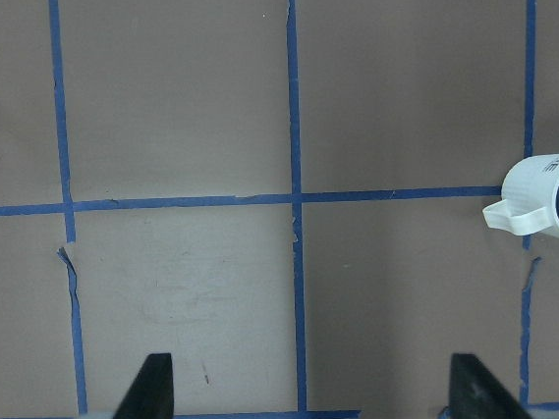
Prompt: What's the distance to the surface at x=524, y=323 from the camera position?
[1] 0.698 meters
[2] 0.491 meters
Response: [2]

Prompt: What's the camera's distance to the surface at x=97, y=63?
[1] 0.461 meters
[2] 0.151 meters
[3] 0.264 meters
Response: [1]

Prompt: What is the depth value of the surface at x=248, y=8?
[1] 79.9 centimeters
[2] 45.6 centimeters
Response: [2]

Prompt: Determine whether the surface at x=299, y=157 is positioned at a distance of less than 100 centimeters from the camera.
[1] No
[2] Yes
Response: [2]

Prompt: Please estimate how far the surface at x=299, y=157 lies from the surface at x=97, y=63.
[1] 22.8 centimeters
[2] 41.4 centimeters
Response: [1]

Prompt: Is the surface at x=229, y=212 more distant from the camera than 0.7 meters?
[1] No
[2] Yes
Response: [1]

